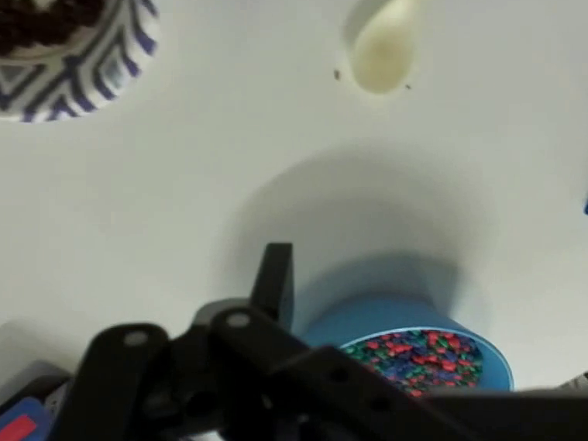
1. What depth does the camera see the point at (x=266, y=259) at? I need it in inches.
5.8 in
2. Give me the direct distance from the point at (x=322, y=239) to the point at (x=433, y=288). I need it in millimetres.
104 mm
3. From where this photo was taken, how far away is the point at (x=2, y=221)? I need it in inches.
13.9 in
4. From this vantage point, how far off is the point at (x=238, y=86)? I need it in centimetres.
32.2 cm
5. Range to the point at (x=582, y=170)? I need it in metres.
0.385 m
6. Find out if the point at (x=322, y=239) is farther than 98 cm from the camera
no
